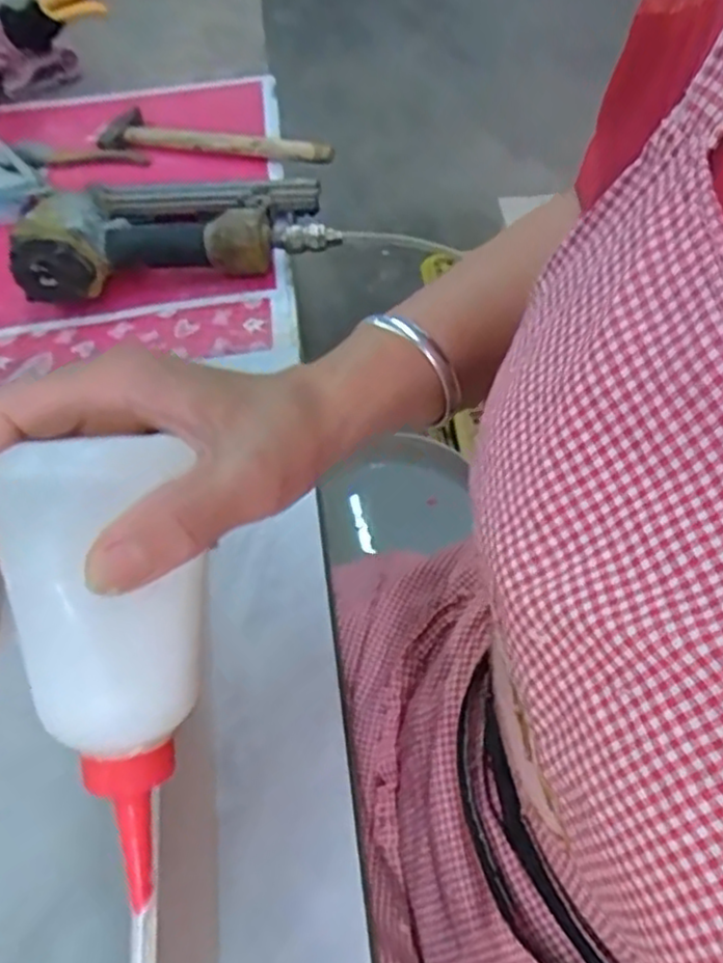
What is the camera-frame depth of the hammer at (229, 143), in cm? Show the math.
Edge pixels: (98, 134), (334, 151)
Actual size across the line of sight ~ 24.2 cm
Size in the image = sqrt((334 - 98)**2 + (151 - 134)**2) = 237 px
Focal length ~ 750 px
Distance = focal length * actual size / size in the image = 750 * 24.2 / 237 = 76.6 cm
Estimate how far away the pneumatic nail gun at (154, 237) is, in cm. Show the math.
Edge pixels: (9, 256), (319, 209)
Actual size across the line of sight ~ 26.8 cm
Size in the image = sqrt((319 - 9)**2 + (256 - 209)**2) = 314 px
Distance = focal length * actual size / size in the image = 750 * 26.8 / 314 = 64.0 cm
